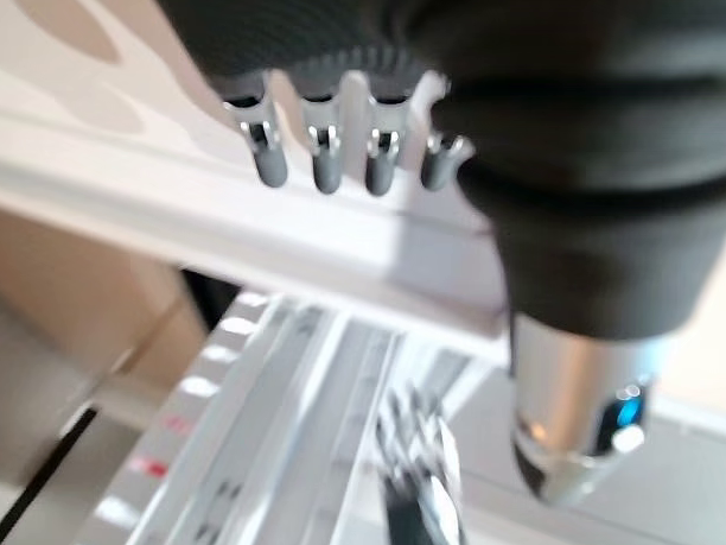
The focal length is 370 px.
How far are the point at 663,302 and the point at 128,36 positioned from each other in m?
0.240

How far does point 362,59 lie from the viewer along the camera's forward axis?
7.3 cm

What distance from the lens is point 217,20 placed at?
69 millimetres

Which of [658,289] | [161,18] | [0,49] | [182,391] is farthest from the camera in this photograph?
[182,391]

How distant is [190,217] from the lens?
0.248 m

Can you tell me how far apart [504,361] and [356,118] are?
0.507 ft

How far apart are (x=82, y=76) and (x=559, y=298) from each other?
0.265m

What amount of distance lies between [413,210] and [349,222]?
3.8 cm

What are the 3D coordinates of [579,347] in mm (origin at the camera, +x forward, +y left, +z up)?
(69, -41, -14)

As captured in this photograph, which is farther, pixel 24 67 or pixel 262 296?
pixel 262 296

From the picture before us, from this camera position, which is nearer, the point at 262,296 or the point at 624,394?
the point at 624,394

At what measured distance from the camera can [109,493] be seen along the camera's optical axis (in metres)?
0.247

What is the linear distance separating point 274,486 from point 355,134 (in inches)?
8.48

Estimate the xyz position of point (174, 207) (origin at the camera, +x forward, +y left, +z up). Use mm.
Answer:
(248, 123, 42)

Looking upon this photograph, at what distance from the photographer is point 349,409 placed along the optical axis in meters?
0.265

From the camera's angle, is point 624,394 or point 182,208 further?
point 182,208

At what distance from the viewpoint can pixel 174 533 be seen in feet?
0.699

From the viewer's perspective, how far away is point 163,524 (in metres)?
0.216

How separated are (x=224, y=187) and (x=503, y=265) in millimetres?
194

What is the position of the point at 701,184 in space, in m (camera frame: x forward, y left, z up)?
(0.050, -0.045, 0.012)

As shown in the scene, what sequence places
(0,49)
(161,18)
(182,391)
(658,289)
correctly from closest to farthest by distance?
(658,289) → (161,18) → (0,49) → (182,391)

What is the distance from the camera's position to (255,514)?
21.8 cm

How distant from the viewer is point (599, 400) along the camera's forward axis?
0.075 metres
